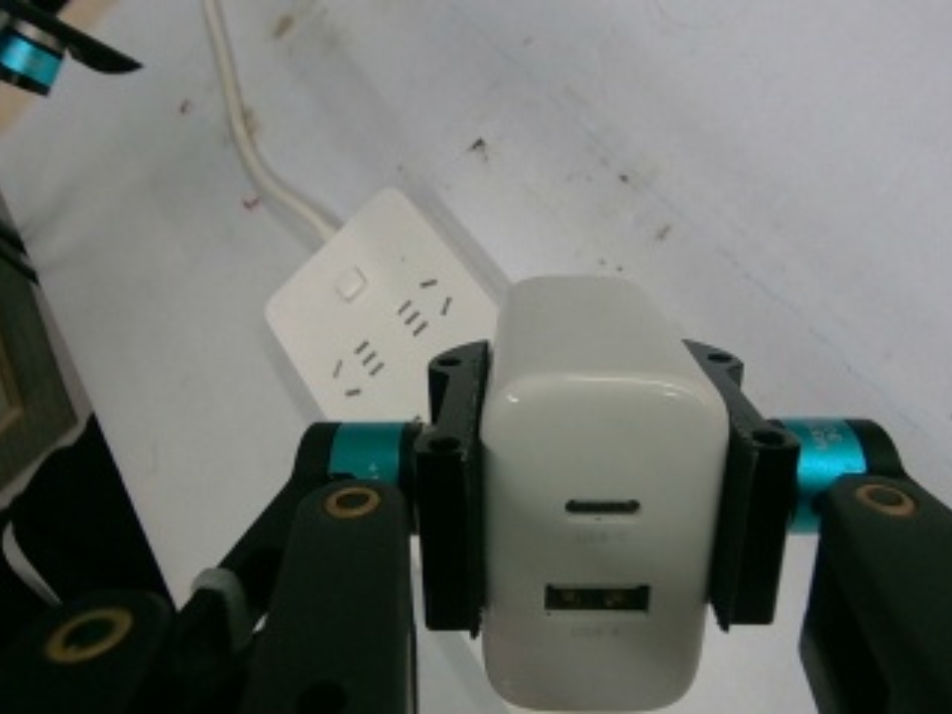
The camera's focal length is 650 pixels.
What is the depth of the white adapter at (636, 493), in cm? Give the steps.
True size ≈ 2.9 cm
Opposite edges: (486, 493), (718, 493)
Size in pixels = 718 - 486 = 232 px
Depth = focal length × true size / size in pixels = 650 × 2.9 / 232 = 8.1 cm
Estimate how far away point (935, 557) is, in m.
0.061
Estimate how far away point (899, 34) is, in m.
0.254
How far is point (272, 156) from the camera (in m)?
0.359
